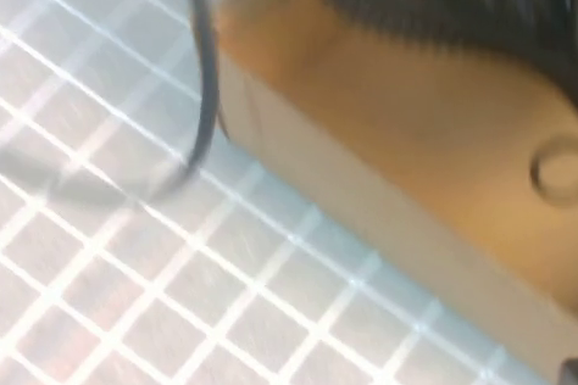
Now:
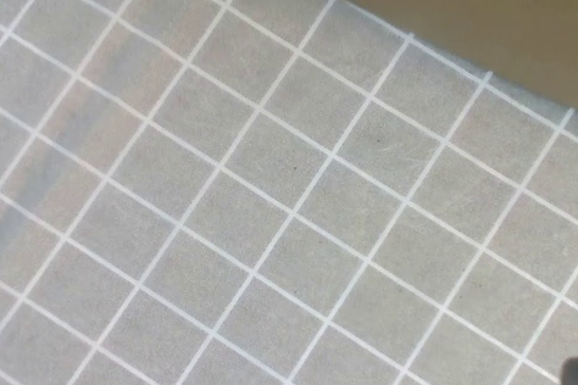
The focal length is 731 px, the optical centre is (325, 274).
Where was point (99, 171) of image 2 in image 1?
[106, 334]
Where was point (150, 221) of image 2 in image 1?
[148, 384]
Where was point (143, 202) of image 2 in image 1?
[143, 366]
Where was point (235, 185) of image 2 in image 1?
[230, 355]
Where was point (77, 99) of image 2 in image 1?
[93, 267]
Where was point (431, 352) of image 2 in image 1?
out of view
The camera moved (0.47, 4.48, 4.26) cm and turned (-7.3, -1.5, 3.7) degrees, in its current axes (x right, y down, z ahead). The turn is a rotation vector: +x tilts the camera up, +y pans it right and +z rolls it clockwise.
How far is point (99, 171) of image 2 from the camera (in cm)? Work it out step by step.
In image 1: (106, 334)
Lens distortion: small
With the camera's turn undone = (106, 334) rotated by (7.3, 1.5, -3.7) degrees = (129, 254)
Parallax in y = 254 − 171 = 83 px
Pixels from centre = 254 − 274 = -20 px
Depth = (focal length × move down − pixels from centre × move ahead) ÷ parallax = (731 × 4.48 − (-20) × 4.26) ÷ 83 = (3274.88 − (-85.2)) ÷ 83 = 3360.08 ÷ 83 = 40.5 cm
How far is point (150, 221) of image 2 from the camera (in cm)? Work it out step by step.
In image 1: (148, 384)
Lens distortion: small
With the camera's turn undone = (148, 384) rotated by (7.3, 1.5, -3.7) degrees = (174, 300)
Parallax in y = 300 − 221 = 79 px
Pixels from centre = 300 − 274 = 26 px
Depth = (focal length × move down − pixels from centre × move ahead) ÷ parallax = (731 × 4.48 − 26 × 4.26) ÷ 79 = (3274.88 − 110.76) ÷ 79 = 3164.12 ÷ 79 = 40.1 cm
